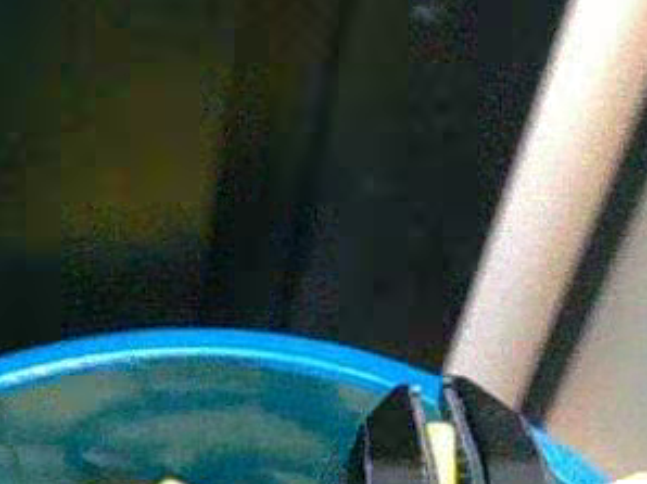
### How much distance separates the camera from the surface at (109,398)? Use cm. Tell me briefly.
Its depth is about 32.0 cm.

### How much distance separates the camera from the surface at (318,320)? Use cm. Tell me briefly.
42.9 cm.

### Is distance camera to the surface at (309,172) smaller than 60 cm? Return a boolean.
True

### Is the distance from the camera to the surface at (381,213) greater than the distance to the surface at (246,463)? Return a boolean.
True

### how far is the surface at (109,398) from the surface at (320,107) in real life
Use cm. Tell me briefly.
~14.8 cm

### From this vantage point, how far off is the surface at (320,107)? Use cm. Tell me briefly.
Roughly 37.4 cm.

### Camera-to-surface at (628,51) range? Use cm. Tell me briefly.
About 82.4 cm.

